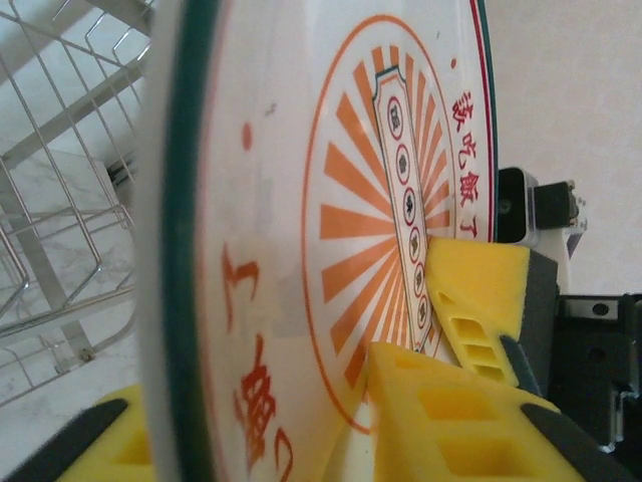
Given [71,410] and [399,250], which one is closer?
[399,250]

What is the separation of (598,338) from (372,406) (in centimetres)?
11.8

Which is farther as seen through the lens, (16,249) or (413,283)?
(16,249)

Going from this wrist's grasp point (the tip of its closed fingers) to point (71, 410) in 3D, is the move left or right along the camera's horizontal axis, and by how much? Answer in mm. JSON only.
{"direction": "left", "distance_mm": 315}

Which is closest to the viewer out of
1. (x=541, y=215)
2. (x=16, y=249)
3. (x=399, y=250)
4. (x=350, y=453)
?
(x=350, y=453)

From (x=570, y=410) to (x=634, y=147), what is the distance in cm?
54.2

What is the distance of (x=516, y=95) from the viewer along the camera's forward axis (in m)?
0.576

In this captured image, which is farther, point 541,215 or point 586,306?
point 541,215

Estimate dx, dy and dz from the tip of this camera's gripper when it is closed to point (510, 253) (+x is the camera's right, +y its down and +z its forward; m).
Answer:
(0.063, -0.025, 0.037)

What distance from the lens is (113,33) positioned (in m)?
0.484

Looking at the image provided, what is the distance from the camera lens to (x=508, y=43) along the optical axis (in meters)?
0.578

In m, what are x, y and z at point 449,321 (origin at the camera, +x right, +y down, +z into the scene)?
(0.044, 0.028, 0.132)

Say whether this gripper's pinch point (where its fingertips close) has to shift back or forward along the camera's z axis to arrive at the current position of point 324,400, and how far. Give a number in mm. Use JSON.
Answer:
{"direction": "back", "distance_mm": 22}

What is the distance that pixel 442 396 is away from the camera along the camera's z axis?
0.071 m

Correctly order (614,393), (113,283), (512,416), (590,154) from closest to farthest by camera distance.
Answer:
(512,416), (614,393), (590,154), (113,283)

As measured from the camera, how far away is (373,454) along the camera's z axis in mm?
88

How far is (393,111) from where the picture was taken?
0.335ft

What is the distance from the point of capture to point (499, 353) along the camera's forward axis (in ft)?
0.426

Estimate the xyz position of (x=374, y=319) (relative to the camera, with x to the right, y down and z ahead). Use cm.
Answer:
(1.3, 1.9, 9.5)

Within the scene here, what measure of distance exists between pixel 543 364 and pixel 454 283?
52 mm

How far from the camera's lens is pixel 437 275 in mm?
126

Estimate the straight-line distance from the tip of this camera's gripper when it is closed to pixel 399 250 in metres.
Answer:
0.036

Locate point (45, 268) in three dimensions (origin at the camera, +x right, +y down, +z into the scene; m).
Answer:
(-0.338, 0.036, 0.479)

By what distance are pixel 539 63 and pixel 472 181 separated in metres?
0.533

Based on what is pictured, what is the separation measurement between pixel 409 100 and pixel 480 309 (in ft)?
0.222

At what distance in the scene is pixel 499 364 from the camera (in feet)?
0.433

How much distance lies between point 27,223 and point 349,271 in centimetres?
54.6
